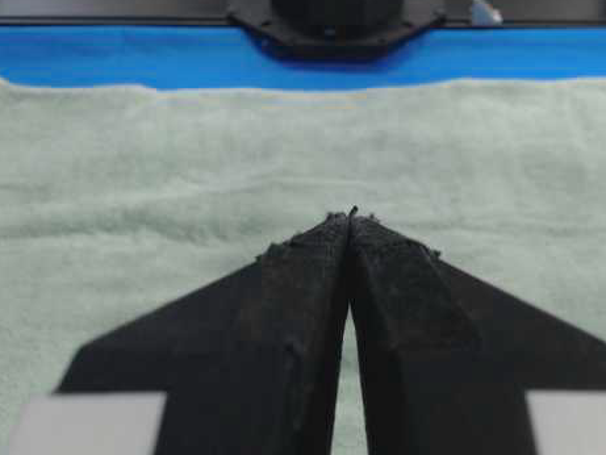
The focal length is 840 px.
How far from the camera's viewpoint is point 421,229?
47.4 centimetres

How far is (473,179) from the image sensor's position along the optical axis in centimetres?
50.4

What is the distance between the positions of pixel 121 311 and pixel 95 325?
0.033 feet

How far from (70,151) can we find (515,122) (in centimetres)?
29.1

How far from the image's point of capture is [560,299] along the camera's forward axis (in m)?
0.134

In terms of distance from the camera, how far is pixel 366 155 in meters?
0.525

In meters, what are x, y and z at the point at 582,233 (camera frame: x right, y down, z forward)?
(0.157, 0.003, 0.464)

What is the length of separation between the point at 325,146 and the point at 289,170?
0.033m

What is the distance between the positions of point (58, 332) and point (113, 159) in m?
0.435

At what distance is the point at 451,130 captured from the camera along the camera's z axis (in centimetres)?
54.1

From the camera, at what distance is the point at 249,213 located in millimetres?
488

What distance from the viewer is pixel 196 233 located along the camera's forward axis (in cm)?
48.3

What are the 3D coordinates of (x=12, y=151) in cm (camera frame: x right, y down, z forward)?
(-18.8, -4.9, 54.7)

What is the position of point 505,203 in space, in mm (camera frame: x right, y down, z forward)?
(119, -14, 486)

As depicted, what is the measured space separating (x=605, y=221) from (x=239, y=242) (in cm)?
20.9

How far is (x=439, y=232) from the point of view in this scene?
47.0 centimetres

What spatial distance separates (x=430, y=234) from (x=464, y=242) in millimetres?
20

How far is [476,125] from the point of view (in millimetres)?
545
